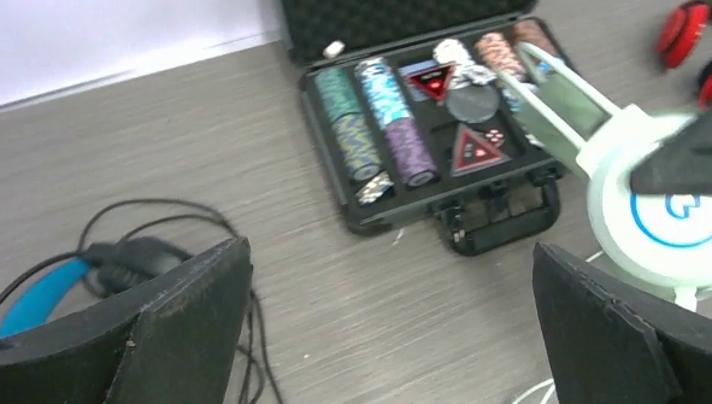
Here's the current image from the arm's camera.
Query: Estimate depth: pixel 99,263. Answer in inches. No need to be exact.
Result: 20
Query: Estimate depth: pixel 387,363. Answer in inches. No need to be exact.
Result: 21
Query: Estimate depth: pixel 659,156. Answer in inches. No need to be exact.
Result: 11
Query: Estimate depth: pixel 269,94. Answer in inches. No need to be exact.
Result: 27
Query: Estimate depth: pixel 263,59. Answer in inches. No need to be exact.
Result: 28
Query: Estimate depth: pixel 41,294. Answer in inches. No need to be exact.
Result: 21
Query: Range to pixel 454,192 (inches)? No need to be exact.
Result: 22
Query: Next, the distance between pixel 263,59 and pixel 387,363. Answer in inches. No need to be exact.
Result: 17
